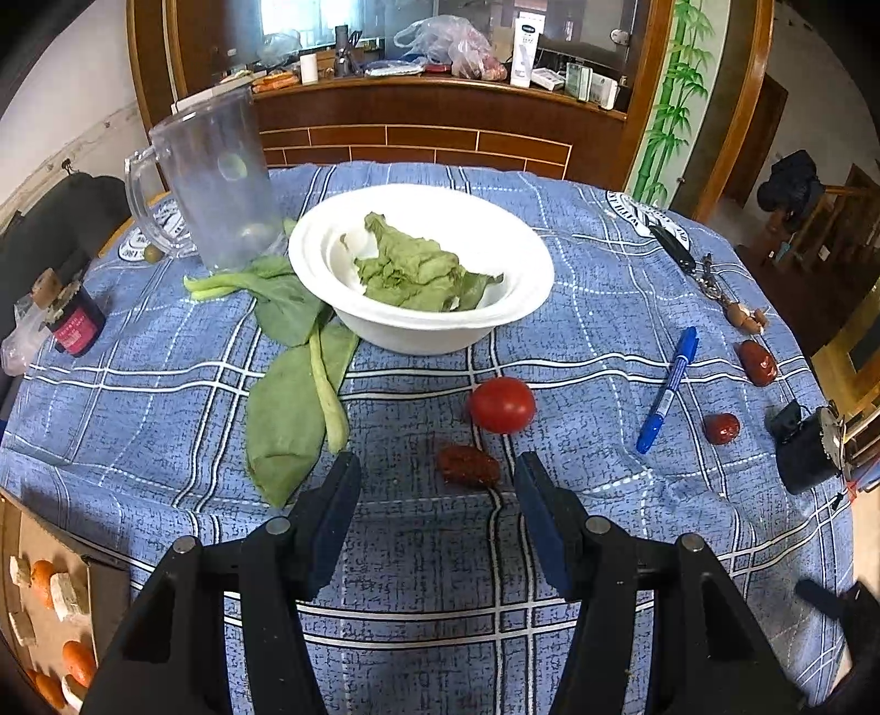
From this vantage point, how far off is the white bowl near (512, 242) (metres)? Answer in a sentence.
From where the picture was taken, the white bowl near (512, 242) is about 0.207 metres away.
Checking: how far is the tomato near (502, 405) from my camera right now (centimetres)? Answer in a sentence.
The tomato near (502, 405) appears at a camera distance of 16.1 centimetres.
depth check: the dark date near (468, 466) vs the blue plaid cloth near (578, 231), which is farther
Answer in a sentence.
Measured from the camera, the farther of the dark date near (468, 466) and the blue plaid cloth near (578, 231) is the blue plaid cloth.
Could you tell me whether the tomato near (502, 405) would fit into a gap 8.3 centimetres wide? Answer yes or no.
Yes
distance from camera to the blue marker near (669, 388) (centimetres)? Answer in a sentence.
The range from the camera to the blue marker near (669, 388) is 19.1 centimetres.
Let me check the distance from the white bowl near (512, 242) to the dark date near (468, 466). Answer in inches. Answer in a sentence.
The vector from the white bowl near (512, 242) to the dark date near (468, 466) has a length of 5.6 inches.
